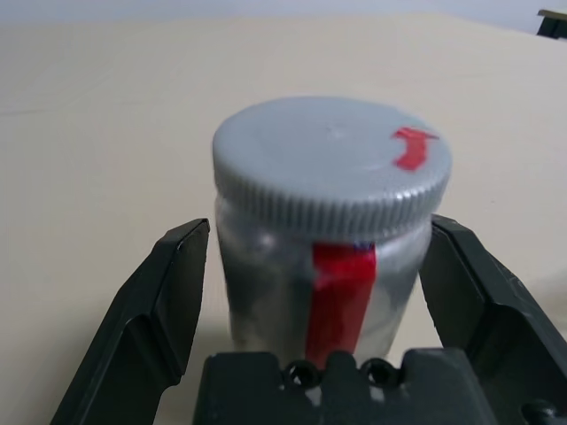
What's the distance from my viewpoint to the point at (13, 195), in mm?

215

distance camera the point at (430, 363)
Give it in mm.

61

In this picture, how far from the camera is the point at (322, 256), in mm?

76

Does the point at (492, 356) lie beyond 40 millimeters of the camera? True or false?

true

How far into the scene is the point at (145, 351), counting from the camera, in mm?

81

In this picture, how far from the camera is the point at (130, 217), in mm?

204

